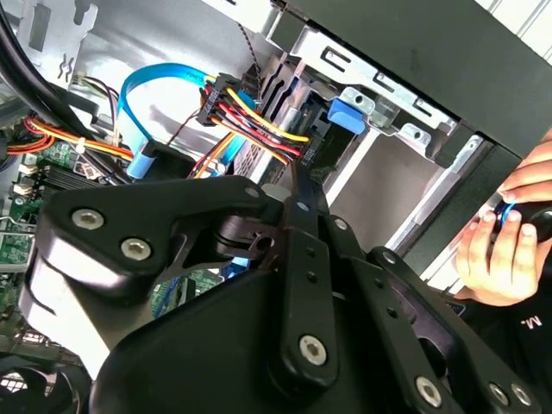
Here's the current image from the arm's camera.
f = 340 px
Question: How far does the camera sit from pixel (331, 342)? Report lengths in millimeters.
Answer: 67 millimeters

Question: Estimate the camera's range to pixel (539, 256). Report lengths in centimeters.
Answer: 36.2 centimeters

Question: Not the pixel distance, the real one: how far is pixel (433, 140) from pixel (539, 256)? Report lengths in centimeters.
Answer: 30.1 centimeters

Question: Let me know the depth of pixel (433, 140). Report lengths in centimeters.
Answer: 16.2 centimeters

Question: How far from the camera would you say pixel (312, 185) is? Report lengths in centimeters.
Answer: 14.4 centimeters

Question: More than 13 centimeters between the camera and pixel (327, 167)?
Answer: yes

